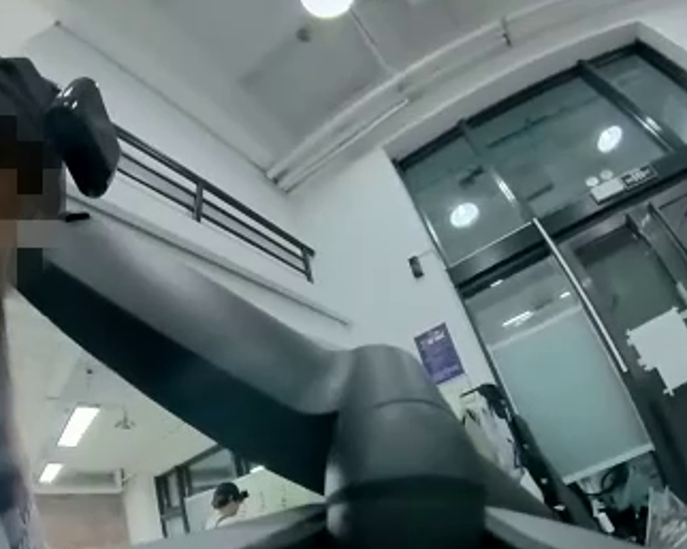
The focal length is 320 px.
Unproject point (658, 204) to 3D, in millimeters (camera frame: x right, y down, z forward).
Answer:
(2641, -778, 2027)

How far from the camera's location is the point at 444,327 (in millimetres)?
2459

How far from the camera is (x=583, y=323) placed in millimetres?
2106

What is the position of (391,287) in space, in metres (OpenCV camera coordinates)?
(0.428, 0.109, 2.900)

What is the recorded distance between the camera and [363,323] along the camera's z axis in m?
2.915

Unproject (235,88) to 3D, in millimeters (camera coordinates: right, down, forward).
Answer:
(-1237, -2085, 3530)

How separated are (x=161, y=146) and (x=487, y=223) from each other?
3.109 metres

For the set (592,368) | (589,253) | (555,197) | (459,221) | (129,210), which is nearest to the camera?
(129,210)

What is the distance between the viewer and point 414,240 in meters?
3.000

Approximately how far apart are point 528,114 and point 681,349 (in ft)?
9.738

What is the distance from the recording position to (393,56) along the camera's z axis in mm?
3537

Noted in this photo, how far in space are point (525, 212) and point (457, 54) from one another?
6.901ft

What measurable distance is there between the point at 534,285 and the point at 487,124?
2137mm

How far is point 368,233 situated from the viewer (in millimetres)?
3325

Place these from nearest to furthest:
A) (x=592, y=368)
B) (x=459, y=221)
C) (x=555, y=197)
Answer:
(x=592, y=368), (x=555, y=197), (x=459, y=221)

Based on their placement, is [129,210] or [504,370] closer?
[129,210]

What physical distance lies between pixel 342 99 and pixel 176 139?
1.938 m

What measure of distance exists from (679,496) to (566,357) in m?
1.401

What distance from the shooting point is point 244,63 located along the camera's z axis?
3.353 metres

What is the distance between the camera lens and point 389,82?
354.5 centimetres

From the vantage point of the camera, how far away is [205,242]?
211.4 centimetres

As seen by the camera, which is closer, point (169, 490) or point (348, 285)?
point (348, 285)

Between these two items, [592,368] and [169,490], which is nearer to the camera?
[592,368]
